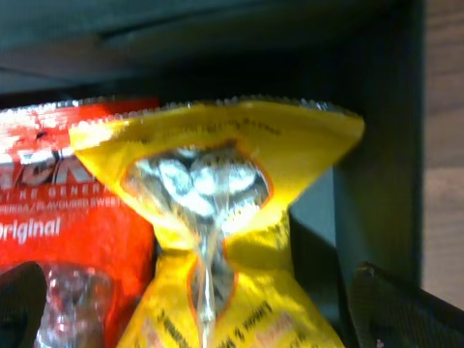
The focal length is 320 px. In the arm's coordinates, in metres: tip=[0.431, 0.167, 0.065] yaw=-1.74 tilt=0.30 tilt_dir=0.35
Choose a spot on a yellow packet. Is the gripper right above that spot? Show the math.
Yellow packet: pixel (210, 165)
Going straight down, the gripper lands at: (206, 249)
Error right in the image ≈ 0.001 m
Error up in the image ≈ 0.034 m
Image right, in the arm's axes = (cos(yaw), sin(yaw)) = (cos(-1.74), sin(-1.74)) = (-0.168, -0.986)
Image up, in the arm's axes = (-sin(yaw), cos(yaw)) = (0.986, -0.168)
Move = error right · image right + error up · image up = 0.001 · (-0.168, -0.986) + 0.034 · (0.986, -0.168) = (0.033, -0.007) m
New position = tip + move = (0.431, 0.167) + (0.033, -0.007) = (0.464, 0.160) m
Distance to move = √(0.033² + (-0.007)²) = 0.034 m
Lined up (within 0.02 m)? 0.034 ≥ 0.02, so no
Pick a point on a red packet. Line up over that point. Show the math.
Red packet: pixel (38, 213)
Going straight down, the gripper lands at: (206, 249)
Error right in the image ≈ -0.075 m
Error up in the image ≈ 0.010 m
Image right, in the arm's axes = (cos(yaw), sin(yaw)) = (cos(-1.74), sin(-1.74)) = (-0.168, -0.986)
Image up, in the arm's axes = (-sin(yaw), cos(yaw)) = (0.986, -0.168)
Move = error right · image right + error up · image up = -0.075 · (-0.168, -0.986) + 0.010 · (0.986, -0.168) = (0.022, 0.072) m
New position = tip + move = (0.431, 0.167) + (0.022, 0.072) = (0.453, 0.239) m
Distance to move = √(0.022² + 0.072²) = 0.075 m
Lined up already (within 0.02 m)? 0.075 ≥ 0.02, so no
